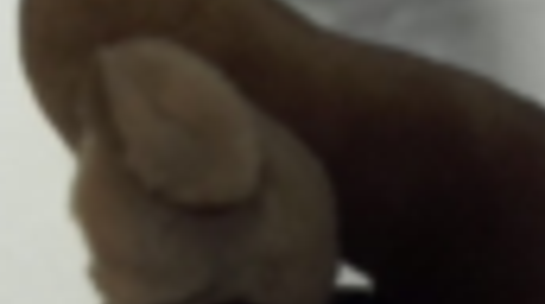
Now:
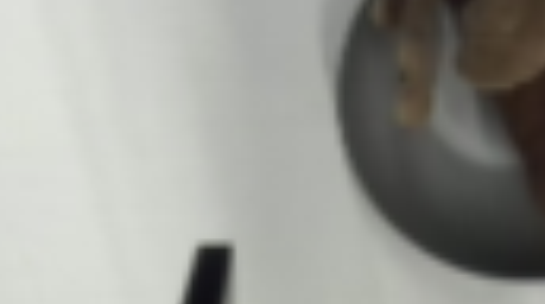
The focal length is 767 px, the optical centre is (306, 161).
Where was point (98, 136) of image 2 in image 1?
out of view
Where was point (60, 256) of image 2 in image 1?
out of view
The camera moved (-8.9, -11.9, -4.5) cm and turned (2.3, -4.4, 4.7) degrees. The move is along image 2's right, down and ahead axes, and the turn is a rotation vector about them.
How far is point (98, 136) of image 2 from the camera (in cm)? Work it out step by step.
Same point in image 1: out of view, so can't triangulate
Estimated depth ≈ 43.5 cm
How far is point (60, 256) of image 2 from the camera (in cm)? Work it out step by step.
Same point in image 1: out of view, so can't triangulate
Estimated depth ≈ 45.5 cm
